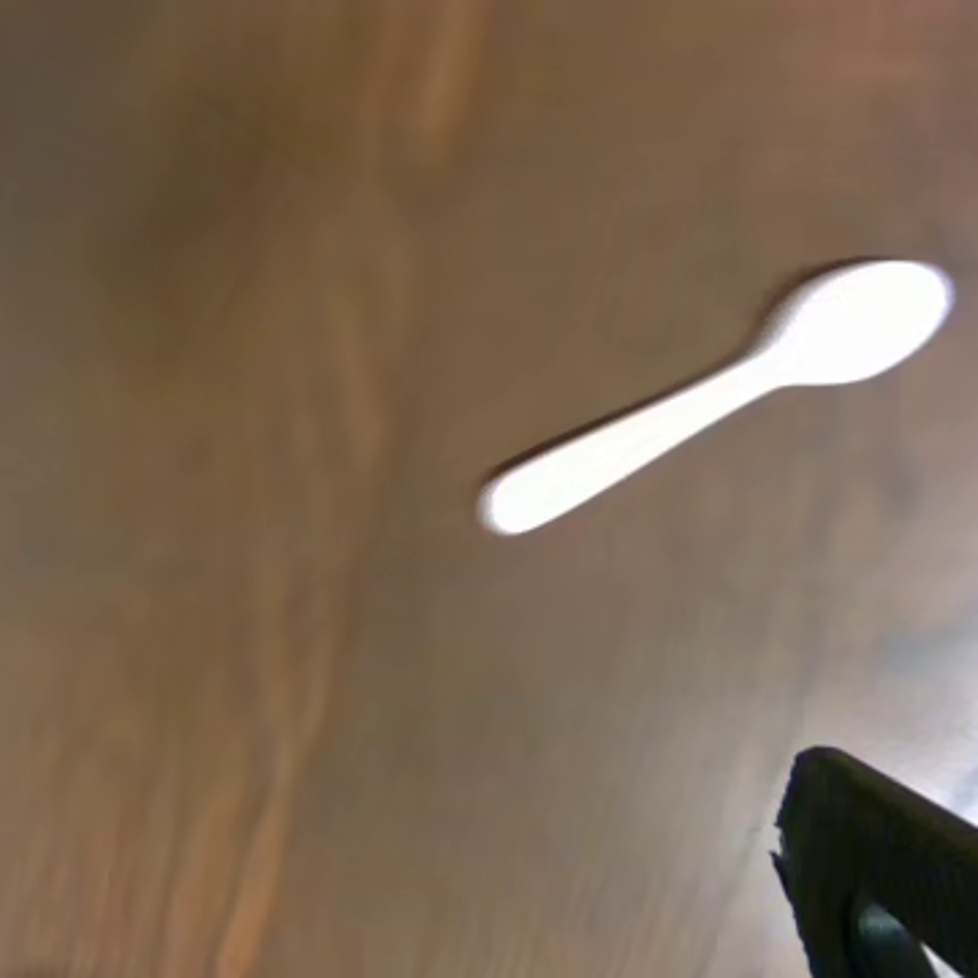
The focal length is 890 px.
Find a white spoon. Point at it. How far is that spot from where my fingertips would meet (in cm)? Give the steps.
Where the fingertips would meet: at (359, 808), depth ≈ 9.5 cm
White spoon: at (862, 313), depth ≈ 28.1 cm
Forward = object depth − fingertip depth = 28.1 − 9.5 = 18.6 cm
Right of the fingertips ≈ 16.1 cm
Down from the fingertips ≈ -9.0 cm
Total distance = √(forward² + right² + down²) = √(18.6² + 16.1² + (-9.0)²) = 26.2 cm
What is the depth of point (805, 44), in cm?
28.2
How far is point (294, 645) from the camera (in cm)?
35.2
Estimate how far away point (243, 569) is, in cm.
35.5
